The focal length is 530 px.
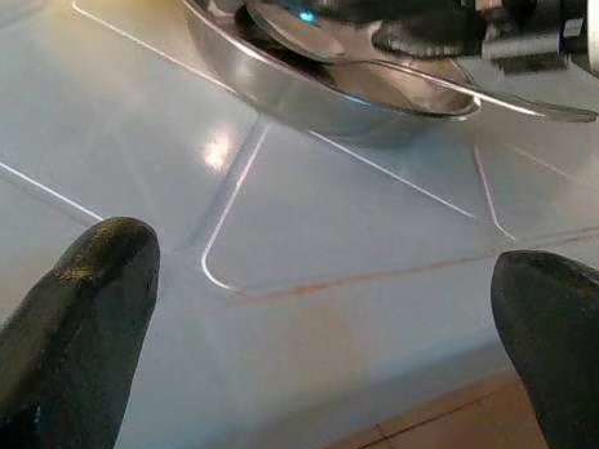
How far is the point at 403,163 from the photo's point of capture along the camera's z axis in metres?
0.235

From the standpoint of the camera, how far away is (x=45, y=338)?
6.2 centimetres

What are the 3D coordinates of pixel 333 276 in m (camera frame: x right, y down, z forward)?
(0.010, 0.016, 0.162)

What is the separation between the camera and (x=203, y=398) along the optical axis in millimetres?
114

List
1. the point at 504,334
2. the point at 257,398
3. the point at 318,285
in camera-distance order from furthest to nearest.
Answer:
the point at 318,285 → the point at 257,398 → the point at 504,334

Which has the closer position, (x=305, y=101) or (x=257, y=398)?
(x=257, y=398)

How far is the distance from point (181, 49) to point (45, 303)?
0.645ft

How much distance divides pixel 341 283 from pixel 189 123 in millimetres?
87

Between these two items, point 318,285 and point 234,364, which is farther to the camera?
point 318,285

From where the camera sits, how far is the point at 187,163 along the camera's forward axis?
178 millimetres

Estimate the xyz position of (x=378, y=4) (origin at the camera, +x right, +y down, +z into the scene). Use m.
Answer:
(0.034, -0.095, 0.225)

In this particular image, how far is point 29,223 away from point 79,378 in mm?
81

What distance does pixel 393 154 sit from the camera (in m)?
0.238

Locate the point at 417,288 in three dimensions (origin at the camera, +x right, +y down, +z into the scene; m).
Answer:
(0.039, 0.021, 0.173)

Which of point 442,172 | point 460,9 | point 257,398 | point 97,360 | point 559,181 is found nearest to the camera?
point 97,360

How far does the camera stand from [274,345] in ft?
0.435

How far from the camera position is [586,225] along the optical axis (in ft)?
0.874

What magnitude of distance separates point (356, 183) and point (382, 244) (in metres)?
0.034

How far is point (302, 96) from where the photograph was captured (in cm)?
20.5

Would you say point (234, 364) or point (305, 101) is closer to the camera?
point (234, 364)

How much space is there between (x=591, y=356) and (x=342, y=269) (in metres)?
0.098

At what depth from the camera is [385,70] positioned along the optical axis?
292mm

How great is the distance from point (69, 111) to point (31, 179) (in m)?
0.041
